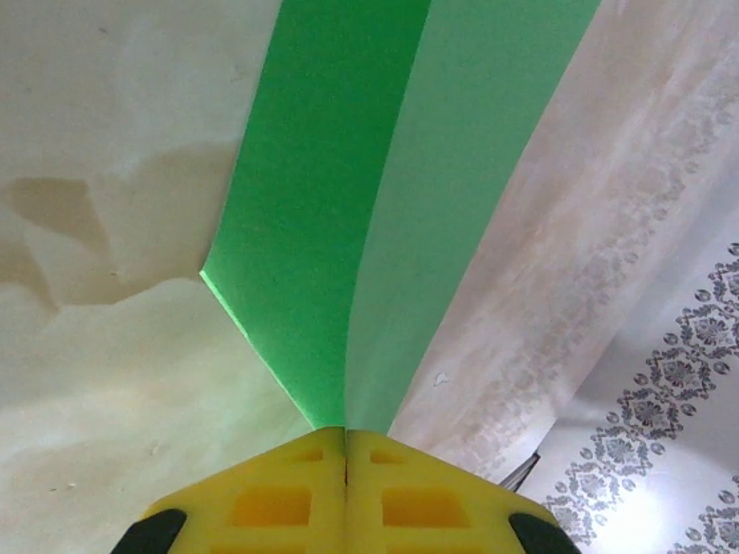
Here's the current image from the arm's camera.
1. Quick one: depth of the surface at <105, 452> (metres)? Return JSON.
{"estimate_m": 0.096}
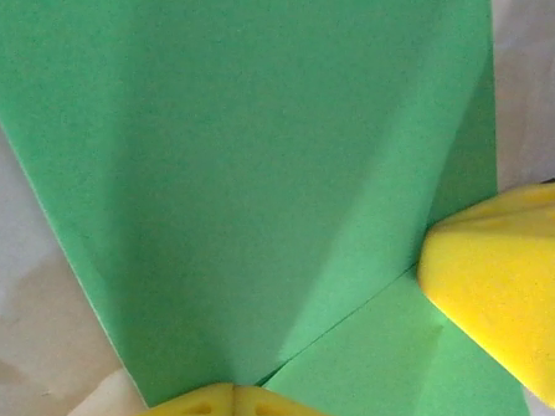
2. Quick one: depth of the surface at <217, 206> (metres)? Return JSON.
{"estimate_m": 0.080}
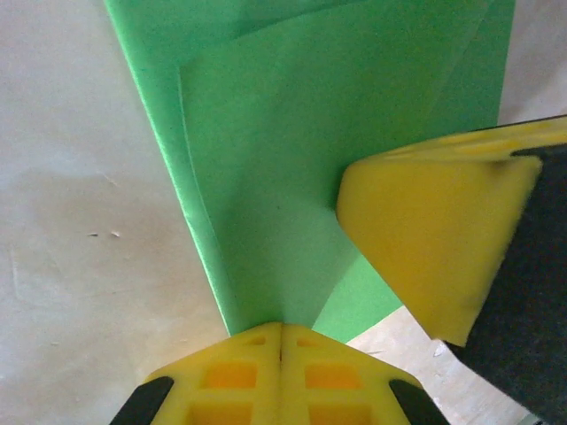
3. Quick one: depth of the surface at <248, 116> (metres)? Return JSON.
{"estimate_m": 0.064}
